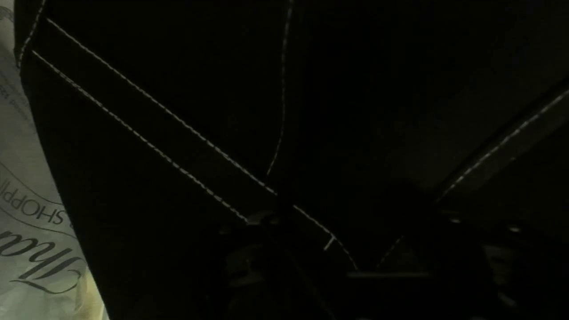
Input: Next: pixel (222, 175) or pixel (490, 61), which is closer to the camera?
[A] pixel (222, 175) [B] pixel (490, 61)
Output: [B]
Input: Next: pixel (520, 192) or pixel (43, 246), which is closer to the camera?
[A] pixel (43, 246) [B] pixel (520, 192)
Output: [B]
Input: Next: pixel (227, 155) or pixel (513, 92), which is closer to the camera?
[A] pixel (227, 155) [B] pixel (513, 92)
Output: [B]
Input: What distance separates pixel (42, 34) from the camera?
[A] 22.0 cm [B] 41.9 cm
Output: [A]
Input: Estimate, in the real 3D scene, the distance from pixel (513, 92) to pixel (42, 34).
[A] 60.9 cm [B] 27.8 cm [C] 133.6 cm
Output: [B]
